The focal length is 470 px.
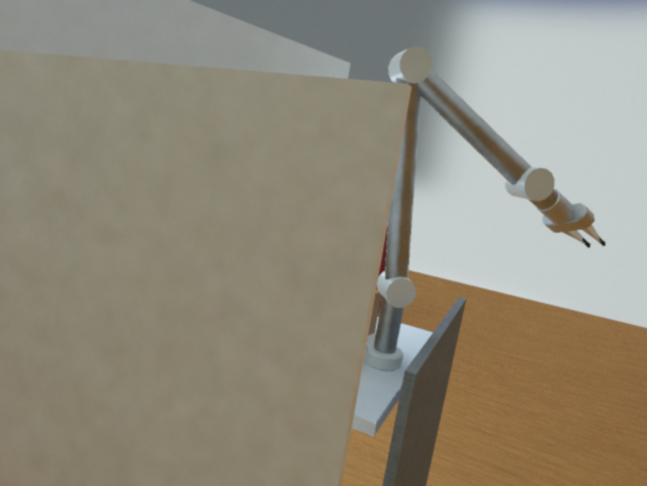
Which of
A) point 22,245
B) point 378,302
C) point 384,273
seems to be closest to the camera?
point 22,245

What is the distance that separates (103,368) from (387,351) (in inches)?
23.33

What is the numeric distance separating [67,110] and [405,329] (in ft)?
3.261

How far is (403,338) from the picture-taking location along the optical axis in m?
1.286

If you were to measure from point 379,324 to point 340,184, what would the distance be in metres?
0.553

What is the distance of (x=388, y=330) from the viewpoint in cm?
107.2

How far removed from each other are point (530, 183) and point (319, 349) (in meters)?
0.596

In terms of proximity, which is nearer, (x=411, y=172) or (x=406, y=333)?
(x=411, y=172)

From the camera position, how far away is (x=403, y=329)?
4.447ft

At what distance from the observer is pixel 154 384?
79.7cm

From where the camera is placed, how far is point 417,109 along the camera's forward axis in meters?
0.975

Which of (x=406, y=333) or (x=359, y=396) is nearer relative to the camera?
(x=359, y=396)

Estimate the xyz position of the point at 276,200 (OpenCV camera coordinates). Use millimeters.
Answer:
(-65, -58, 654)

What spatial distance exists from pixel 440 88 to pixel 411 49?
3.81 inches

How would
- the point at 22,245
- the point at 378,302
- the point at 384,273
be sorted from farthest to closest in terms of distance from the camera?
the point at 378,302 → the point at 384,273 → the point at 22,245

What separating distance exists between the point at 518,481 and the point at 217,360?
188.6cm

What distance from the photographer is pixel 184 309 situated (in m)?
0.749

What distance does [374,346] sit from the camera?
3.610ft

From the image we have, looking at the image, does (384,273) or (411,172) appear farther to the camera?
(384,273)

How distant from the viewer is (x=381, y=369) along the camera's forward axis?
1070 millimetres

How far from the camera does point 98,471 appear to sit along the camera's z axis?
88.6 cm

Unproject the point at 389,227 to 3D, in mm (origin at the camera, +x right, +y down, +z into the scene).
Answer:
(146, -35, 1037)

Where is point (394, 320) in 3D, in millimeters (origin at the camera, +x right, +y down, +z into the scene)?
(162, 175, 1068)
